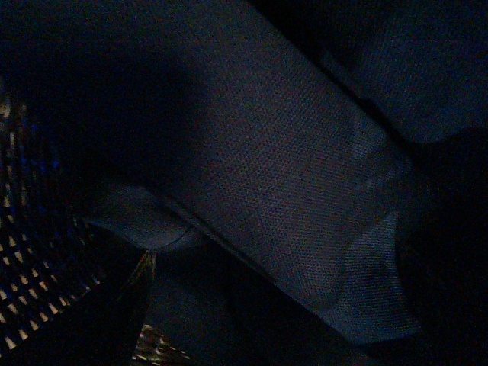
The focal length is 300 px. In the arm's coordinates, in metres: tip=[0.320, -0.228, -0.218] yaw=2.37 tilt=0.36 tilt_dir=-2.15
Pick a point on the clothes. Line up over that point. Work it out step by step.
Clothes: pixel (289, 191)
Going straight down, the gripper lands at: (268, 254)
Error right in the picture ≈ 0.005 m
Error up in the picture ≈ 0.025 m
Picture right, in the arm's axes = (cos(yaw), sin(yaw)) = (cos(2.37), sin(2.37)) = (-0.717, 0.697)
Picture up, in the arm's axes = (-sin(yaw), cos(yaw)) = (-0.697, -0.717)
Move = error right × picture right + error up × picture up = 0.005 × (-0.717, 0.697) + 0.025 × (-0.697, -0.717) = (-0.021, -0.014) m
New position = tip + move = (0.320, -0.228) + (-0.021, -0.014) = (0.299, -0.242) m
Distance to move = √((-0.021)² + (-0.014)²) = 0.025 m
Lined up to begin with (within 0.02 m)? 0.025 ≥ 0.02, so no
